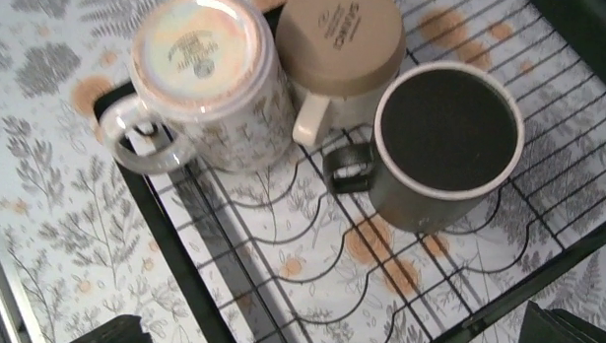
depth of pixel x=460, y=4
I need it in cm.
40.9 cm
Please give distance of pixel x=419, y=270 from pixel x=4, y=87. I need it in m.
0.425 m
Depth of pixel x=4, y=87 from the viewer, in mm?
430 mm
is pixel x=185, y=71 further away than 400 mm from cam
Nope
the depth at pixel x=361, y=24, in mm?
290 mm
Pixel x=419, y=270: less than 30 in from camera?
Yep
